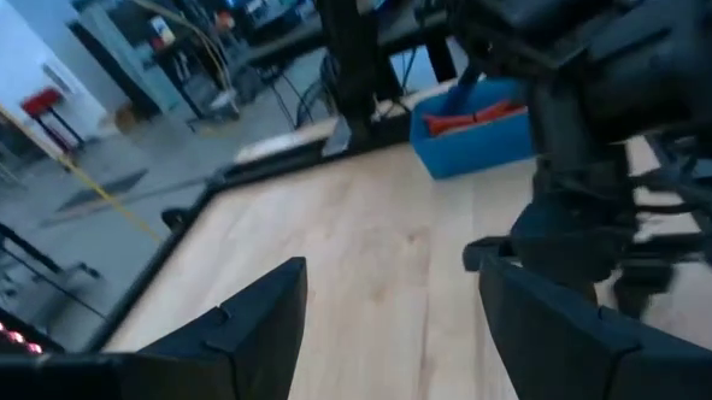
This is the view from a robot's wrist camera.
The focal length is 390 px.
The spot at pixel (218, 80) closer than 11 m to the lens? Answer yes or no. Yes.
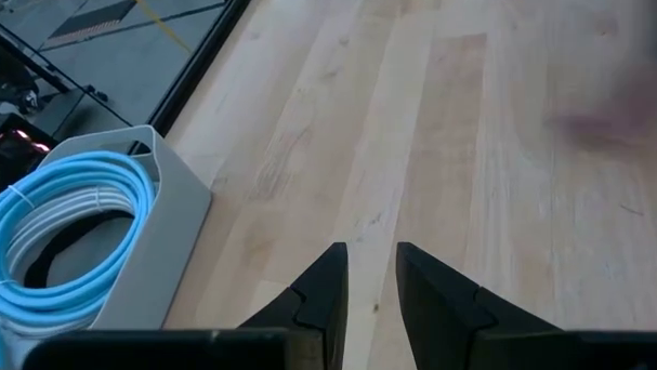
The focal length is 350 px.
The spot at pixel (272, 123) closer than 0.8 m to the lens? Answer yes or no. Yes.
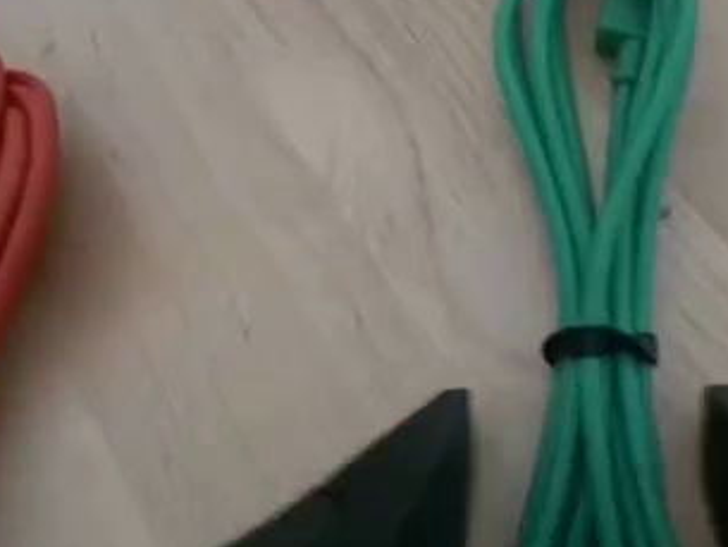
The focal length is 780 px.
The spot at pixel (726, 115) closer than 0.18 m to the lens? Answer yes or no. Yes.
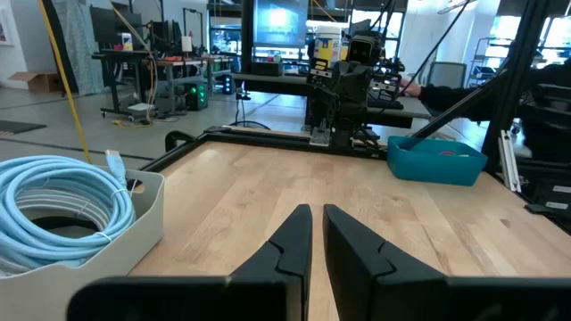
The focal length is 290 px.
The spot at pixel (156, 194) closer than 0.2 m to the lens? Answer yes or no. No.
